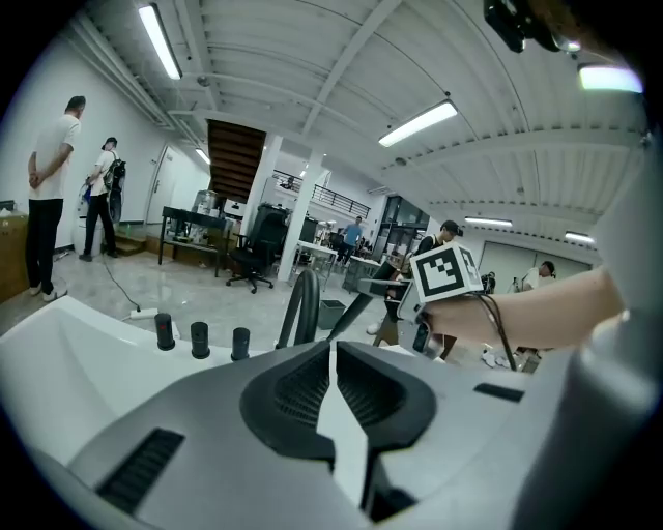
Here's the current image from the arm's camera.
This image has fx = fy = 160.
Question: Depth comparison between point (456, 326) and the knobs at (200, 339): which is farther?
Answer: The knobs at (200, 339) is farther.

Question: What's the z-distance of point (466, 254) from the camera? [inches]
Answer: The depth is 6.9 inches.

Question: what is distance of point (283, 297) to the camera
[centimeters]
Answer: Point (283, 297) sits about 221.3 centimeters away.

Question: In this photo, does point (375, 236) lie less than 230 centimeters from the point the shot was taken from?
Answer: no

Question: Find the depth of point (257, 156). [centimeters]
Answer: The depth is 301.5 centimeters.

